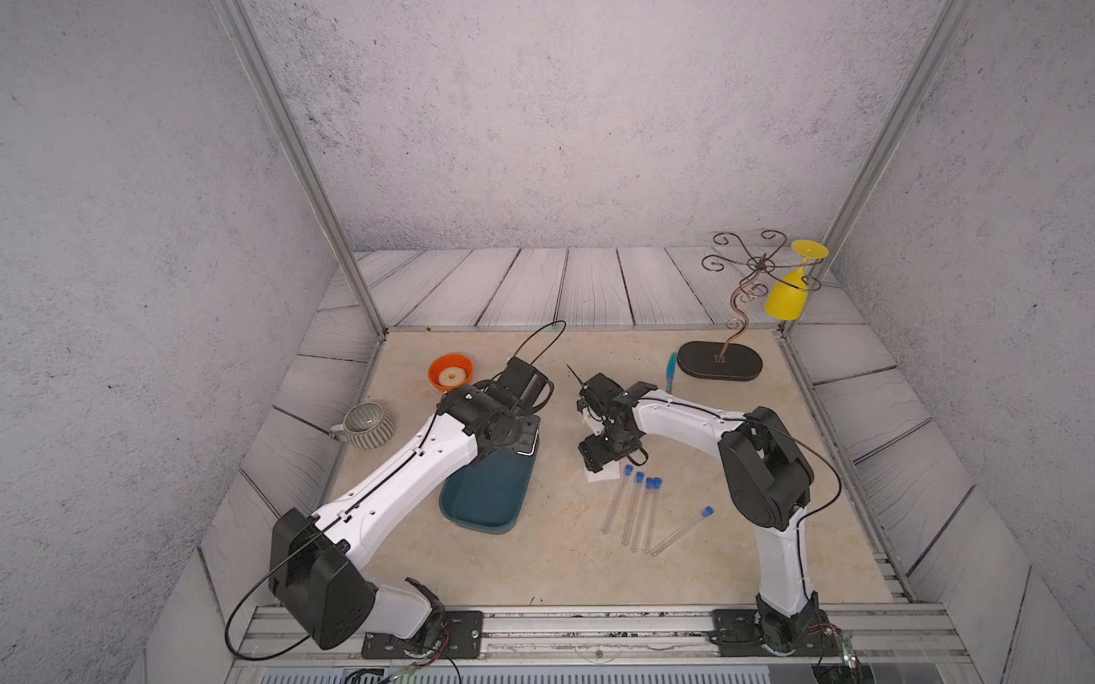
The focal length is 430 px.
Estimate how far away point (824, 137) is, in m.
0.88
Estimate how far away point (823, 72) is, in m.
0.80
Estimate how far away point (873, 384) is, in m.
0.94
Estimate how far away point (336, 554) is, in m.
0.40
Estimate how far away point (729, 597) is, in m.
0.79
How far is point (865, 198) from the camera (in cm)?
94.5
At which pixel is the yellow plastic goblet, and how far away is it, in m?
(786, 299), 0.988 m
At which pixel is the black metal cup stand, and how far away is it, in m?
(759, 269), 0.919 m
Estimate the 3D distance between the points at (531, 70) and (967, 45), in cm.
73.1
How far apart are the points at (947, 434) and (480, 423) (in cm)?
81.9
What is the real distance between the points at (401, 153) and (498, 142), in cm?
20.7
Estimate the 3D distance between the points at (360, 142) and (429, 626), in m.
0.91
